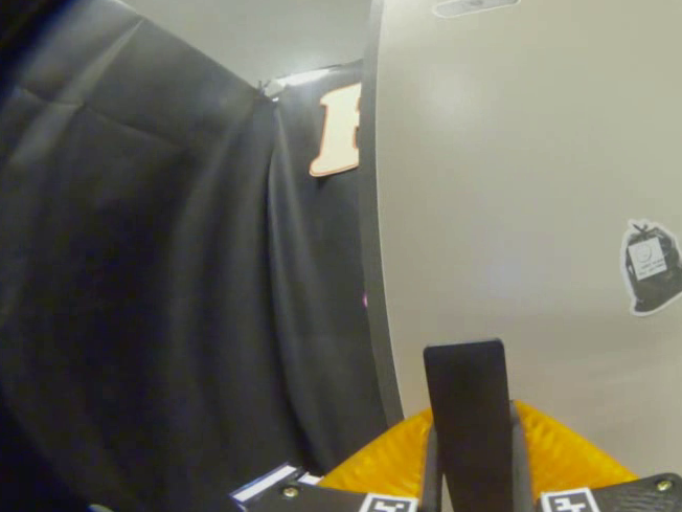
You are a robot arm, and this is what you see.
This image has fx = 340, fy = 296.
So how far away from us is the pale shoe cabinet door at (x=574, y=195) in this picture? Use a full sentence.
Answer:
The camera is 124 mm from the pale shoe cabinet door at (x=574, y=195).
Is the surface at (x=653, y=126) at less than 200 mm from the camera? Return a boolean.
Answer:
true
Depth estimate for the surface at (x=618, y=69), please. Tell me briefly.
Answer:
It's roughly 115 mm from the lens.
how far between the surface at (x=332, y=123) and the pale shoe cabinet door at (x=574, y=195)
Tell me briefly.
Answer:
It comes to 894 mm.
